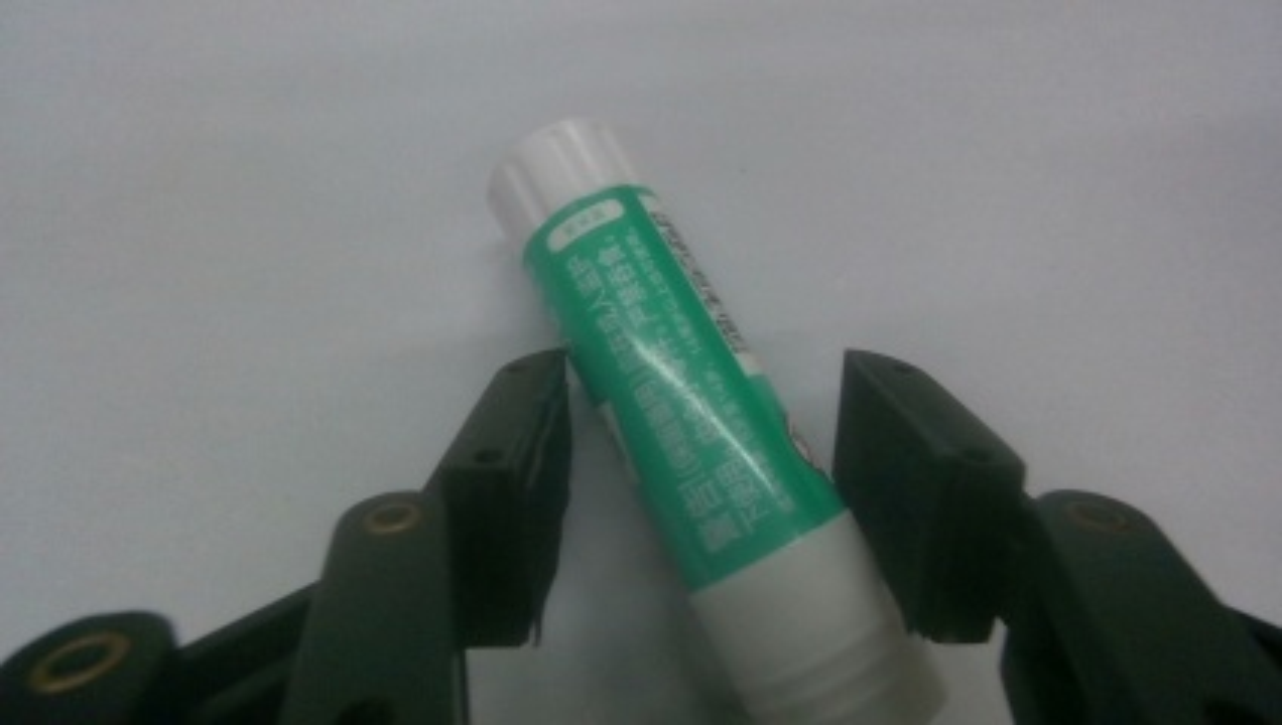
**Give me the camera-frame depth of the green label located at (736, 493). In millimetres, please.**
84 millimetres

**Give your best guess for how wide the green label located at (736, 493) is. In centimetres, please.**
2.1 centimetres

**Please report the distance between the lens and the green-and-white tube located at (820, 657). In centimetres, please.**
7.9 centimetres

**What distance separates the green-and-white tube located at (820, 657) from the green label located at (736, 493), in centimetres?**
2.2 centimetres

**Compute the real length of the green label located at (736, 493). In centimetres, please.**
5.5 centimetres

